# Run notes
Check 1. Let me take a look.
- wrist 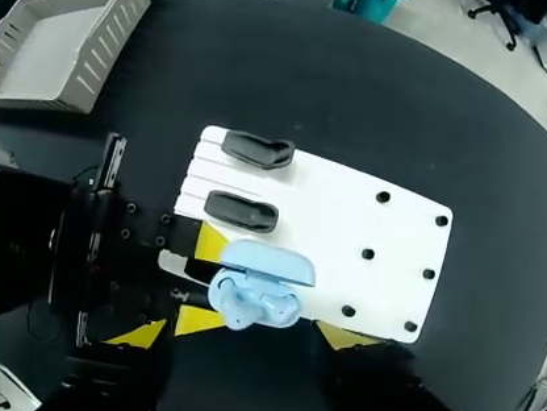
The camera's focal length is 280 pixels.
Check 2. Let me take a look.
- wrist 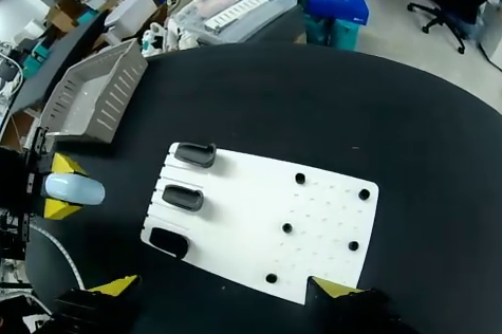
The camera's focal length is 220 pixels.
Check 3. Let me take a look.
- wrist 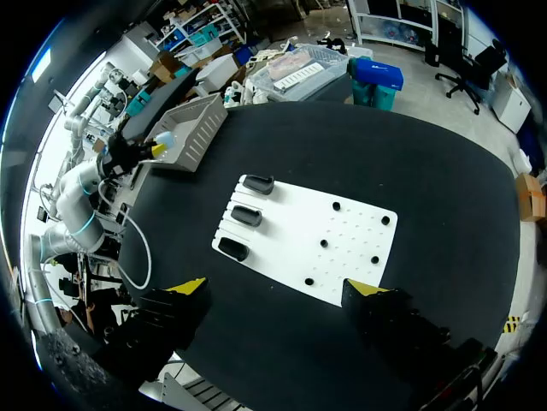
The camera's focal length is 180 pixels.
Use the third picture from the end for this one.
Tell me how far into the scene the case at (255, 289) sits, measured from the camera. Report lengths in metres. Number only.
0.133
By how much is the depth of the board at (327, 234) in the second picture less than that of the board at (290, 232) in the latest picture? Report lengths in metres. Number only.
0.054
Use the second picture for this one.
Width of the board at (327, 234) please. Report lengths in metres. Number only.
0.159
